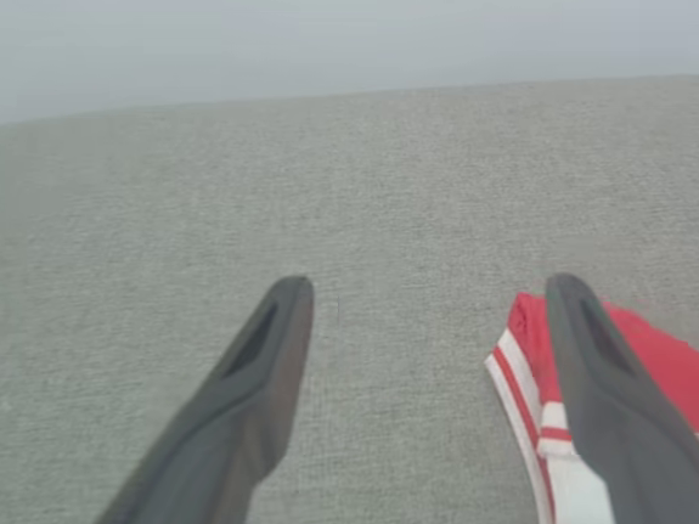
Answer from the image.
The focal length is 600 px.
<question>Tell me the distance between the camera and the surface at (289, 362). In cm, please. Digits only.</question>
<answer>9.2</answer>
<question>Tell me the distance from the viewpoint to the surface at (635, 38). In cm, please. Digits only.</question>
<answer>55.0</answer>
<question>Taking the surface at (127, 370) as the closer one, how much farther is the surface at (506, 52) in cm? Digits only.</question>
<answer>30.6</answer>
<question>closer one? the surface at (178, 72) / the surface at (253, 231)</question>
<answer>surface at (253, 231)</answer>
